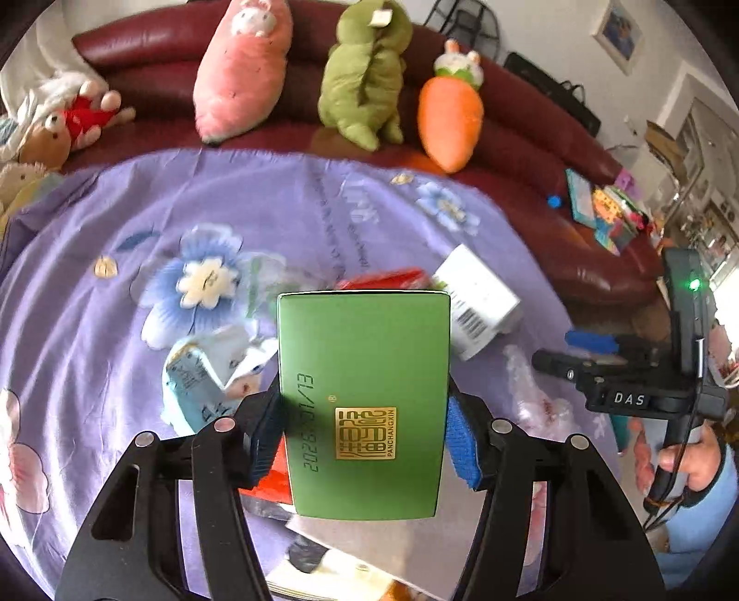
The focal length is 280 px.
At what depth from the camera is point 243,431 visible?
74 millimetres

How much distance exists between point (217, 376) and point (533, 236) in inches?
32.85

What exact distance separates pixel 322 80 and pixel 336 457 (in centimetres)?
92.6

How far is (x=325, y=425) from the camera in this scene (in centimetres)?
9.3

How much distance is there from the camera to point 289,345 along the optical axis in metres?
0.094

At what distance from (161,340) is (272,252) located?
15.4 cm

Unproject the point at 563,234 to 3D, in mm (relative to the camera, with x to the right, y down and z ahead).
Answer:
(714, -237, 802)

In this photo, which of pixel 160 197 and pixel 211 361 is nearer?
pixel 211 361

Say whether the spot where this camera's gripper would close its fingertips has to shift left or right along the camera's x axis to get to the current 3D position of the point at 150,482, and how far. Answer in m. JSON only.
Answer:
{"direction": "left", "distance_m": 0.054}

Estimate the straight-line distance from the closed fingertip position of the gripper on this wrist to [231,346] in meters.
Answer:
0.110

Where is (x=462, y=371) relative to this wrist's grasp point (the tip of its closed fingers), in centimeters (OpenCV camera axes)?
(10.7, 4.0, 15.1)

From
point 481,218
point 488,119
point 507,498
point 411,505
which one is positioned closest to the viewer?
point 507,498

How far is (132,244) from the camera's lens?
25.2 centimetres

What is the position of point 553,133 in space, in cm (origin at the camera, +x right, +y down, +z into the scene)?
(89.9, -78.3, 93.4)

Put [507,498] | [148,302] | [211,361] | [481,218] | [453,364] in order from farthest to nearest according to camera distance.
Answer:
[481,218], [453,364], [148,302], [211,361], [507,498]

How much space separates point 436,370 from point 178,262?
0.285 meters

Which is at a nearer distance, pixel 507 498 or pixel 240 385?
pixel 507 498

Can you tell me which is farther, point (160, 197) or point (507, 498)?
point (160, 197)

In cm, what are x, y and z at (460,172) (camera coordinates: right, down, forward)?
(32.8, -42.7, 83.7)

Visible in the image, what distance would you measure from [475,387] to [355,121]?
0.675m

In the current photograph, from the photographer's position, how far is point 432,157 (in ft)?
2.683

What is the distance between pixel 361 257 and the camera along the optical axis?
1.112ft

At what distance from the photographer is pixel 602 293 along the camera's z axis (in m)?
0.838

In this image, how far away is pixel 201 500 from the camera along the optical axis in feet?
0.146

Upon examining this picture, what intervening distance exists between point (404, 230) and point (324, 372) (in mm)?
338

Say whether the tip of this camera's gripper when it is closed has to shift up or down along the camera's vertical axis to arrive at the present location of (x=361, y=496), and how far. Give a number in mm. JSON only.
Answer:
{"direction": "down", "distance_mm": 41}

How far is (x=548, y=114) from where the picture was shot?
0.867 meters
